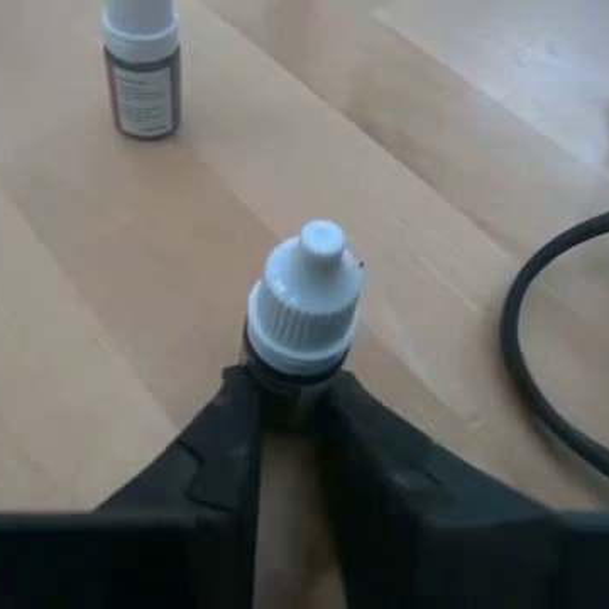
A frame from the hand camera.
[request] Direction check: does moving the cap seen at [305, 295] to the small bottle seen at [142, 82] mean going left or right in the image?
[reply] left
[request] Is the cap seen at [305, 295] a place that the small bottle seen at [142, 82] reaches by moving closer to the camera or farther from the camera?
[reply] closer
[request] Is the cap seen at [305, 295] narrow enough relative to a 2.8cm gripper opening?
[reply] yep
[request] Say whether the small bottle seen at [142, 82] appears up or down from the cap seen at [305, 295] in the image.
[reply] up
